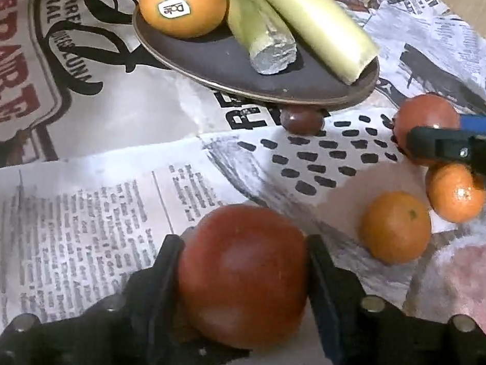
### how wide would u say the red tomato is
Approximately 4.1 cm

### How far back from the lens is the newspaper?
Approximately 11.2 cm

